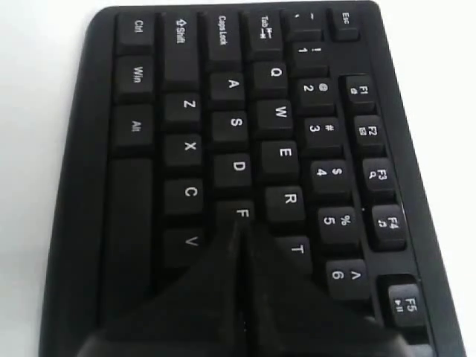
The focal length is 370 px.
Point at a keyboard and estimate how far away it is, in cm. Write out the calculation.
Location: (245, 113)
Edges: (61, 179), (420, 179)
Apparent span = 420 − 61 = 359 px
True span ≈ 14.2 cm
Distance = focal length × true span ÷ apparent span = 370 × 14.2 ÷ 359 = 14.6 cm
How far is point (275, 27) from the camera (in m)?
0.166
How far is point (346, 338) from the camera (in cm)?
5.4
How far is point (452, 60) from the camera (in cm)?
19.3
